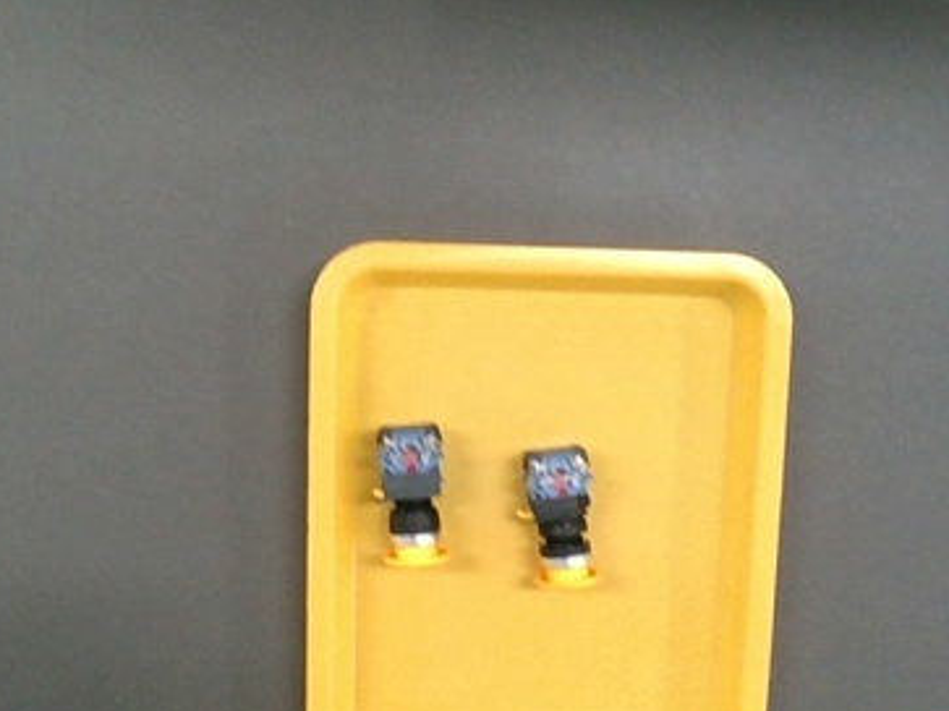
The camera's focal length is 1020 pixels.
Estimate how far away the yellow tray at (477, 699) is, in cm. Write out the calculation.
True span ≈ 26.1 cm
Opposite edges: (309, 532), (774, 544)
Span in the image = √((774 - 309)² + (544 - 532)²) = 465 px
Depth = focal length × true span / span in the image = 1020 × 26.1 / 465 = 57.3 cm
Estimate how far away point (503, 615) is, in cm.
59.8
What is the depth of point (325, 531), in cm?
55.9
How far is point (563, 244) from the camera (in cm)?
57.6
